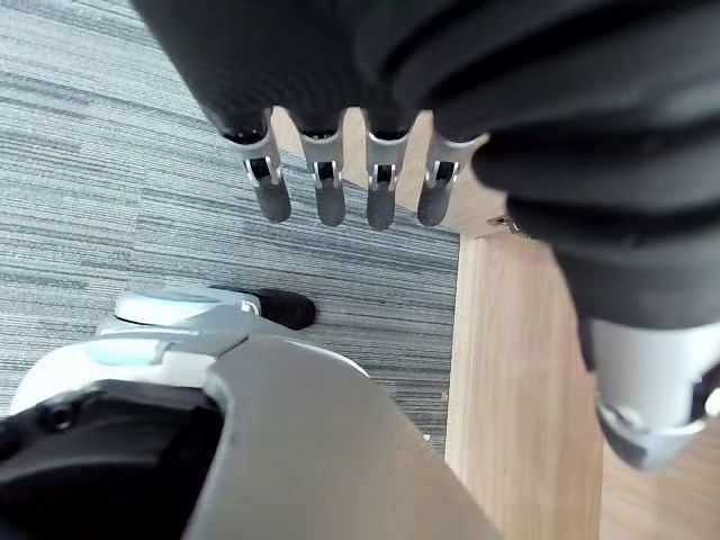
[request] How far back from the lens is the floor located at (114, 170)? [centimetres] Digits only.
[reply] 53.5
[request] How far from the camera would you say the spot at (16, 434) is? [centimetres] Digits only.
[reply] 6.8
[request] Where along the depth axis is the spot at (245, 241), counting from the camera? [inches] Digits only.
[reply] 23.4
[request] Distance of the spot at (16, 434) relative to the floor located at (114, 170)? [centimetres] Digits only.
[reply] 60.5
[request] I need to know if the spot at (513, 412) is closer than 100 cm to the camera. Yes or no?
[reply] yes
